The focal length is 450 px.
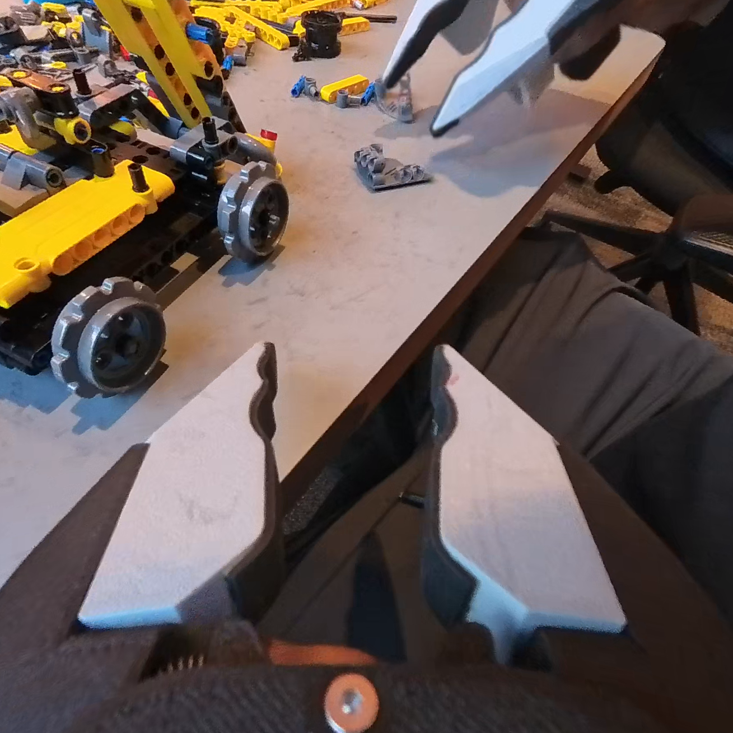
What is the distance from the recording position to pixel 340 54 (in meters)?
0.35

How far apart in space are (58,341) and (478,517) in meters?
0.12

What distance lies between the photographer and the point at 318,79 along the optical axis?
1.070 feet

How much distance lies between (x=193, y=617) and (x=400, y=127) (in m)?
0.30

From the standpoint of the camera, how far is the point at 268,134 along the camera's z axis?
0.723 feet

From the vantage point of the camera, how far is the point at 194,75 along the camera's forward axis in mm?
191

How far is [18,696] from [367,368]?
0.449 ft

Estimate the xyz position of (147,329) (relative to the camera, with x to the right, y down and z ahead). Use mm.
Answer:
(-75, -12, 152)

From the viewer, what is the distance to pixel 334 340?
0.18 m

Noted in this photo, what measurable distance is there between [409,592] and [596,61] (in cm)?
33.6

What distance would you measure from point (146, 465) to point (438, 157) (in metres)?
0.26

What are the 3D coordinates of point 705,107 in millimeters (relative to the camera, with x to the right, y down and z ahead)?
(560, -425, 792)

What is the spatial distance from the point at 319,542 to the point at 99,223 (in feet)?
0.52

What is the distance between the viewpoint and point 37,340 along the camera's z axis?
137 millimetres

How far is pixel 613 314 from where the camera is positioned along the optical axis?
0.33 meters

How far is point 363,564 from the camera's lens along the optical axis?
0.690 ft

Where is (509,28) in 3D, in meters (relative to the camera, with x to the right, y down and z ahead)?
(0.069, -0.163, 0.232)

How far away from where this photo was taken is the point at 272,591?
0.245ft
